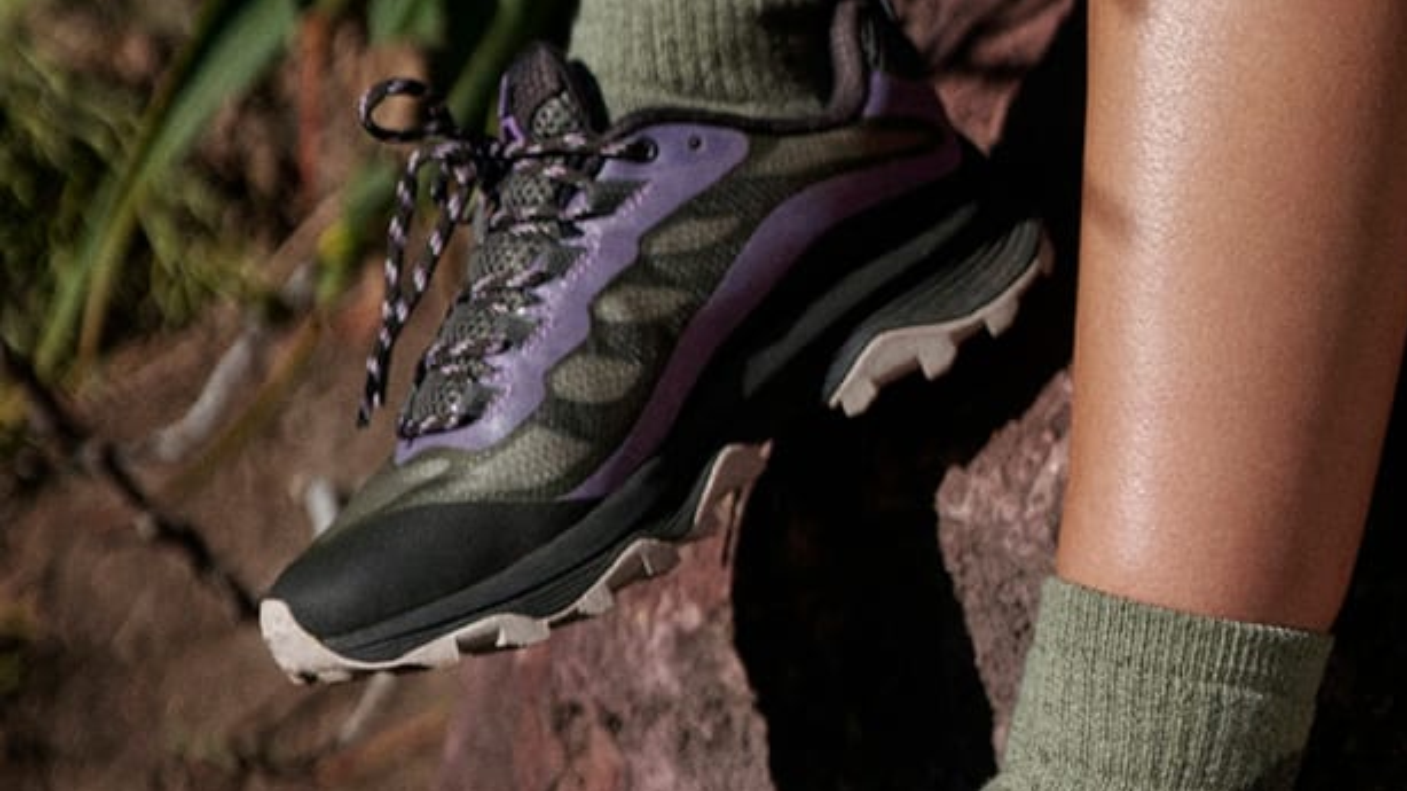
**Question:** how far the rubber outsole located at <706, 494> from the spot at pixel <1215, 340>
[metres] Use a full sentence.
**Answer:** The rubber outsole located at <706, 494> and the spot at pixel <1215, 340> are 0.175 m apart.

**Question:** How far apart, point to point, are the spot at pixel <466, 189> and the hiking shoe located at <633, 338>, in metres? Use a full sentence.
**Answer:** Measured point to point, the spot at pixel <466, 189> and the hiking shoe located at <633, 338> are 0.085 m apart.

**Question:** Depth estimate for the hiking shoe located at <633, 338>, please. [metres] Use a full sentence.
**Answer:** The hiking shoe located at <633, 338> is at a depth of 0.838 m.

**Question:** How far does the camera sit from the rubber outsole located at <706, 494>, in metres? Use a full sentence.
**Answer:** The rubber outsole located at <706, 494> has a depth from the camera of 0.855 m.

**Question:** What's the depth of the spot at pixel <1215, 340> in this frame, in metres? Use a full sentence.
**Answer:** Along the camera's viewing axis, the spot at pixel <1215, 340> is 0.754 m out.

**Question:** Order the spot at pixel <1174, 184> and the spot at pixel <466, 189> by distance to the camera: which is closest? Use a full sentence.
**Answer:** Between the spot at pixel <1174, 184> and the spot at pixel <466, 189>, the one more in the foreground is the spot at pixel <1174, 184>.

